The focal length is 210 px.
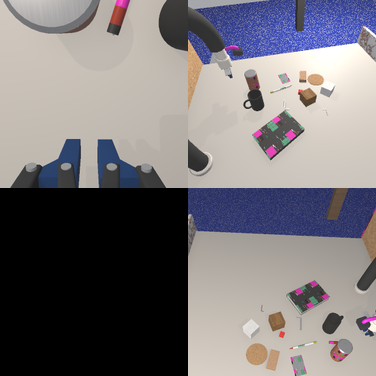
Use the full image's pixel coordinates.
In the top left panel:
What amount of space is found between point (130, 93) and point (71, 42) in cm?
9.7

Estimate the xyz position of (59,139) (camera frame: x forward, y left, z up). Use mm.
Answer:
(293, 48, -62)

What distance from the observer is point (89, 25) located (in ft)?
0.829

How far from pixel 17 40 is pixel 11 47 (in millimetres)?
12

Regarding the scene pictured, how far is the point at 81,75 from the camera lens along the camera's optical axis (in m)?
0.269

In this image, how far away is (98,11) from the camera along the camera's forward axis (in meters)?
0.249

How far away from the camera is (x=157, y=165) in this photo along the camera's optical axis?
0.307 metres

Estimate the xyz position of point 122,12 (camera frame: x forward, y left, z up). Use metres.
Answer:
(0.236, -0.031, 0.089)

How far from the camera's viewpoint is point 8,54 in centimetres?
26.0

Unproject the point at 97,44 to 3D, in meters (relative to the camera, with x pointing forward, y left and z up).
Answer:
(0.259, -0.004, 0.059)

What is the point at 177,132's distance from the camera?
293mm

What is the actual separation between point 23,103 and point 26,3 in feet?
0.552

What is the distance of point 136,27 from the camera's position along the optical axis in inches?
10.01

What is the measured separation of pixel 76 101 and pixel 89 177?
0.119 m

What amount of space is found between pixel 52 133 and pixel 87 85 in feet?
0.270

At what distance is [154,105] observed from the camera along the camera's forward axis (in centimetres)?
28.1

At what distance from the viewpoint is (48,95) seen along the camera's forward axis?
0.275 metres
